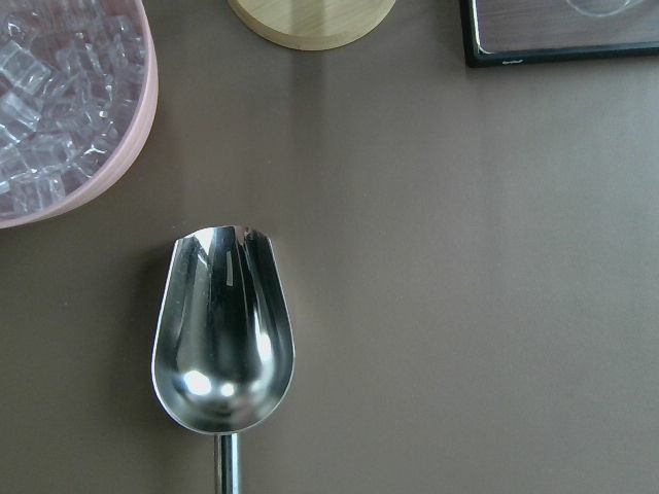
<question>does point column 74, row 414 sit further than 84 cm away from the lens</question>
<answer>Nope.</answer>
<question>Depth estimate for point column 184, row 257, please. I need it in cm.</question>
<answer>Around 34.6 cm.</answer>
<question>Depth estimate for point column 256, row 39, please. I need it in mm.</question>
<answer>Roughly 375 mm.</answer>
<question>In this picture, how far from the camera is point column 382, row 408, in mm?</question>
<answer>I'd say 366 mm.</answer>
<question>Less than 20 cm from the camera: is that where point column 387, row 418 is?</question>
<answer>Nope.</answer>
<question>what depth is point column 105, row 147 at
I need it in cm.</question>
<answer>About 30.2 cm.</answer>
